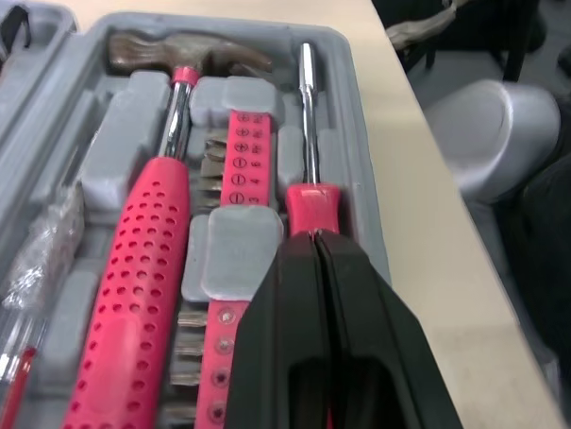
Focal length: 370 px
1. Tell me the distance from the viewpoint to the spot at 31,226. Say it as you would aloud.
Five inches
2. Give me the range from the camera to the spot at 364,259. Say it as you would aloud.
Three inches
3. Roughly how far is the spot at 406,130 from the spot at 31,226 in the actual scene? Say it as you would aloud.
Six inches
